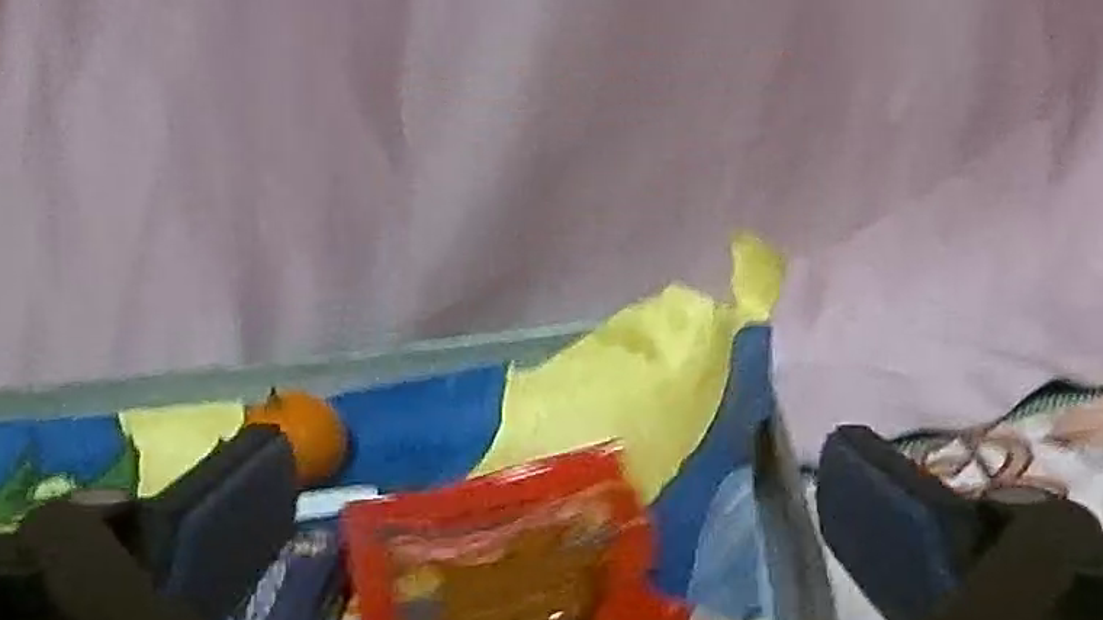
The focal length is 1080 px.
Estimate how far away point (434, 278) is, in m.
0.40
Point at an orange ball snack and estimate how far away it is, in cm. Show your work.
Position in the image: (317, 430)
Endpoints: (268, 395), (339, 468)
Apparent size = sqrt((339 - 268)^2 + (468 - 395)^2) = 102 px
Actual size: about 3.2 cm
Depth = focal length * actual size / apparent size = 1080 * 3.2 / 102 = 33.9 cm
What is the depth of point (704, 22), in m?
0.39
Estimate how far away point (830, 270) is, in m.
0.43
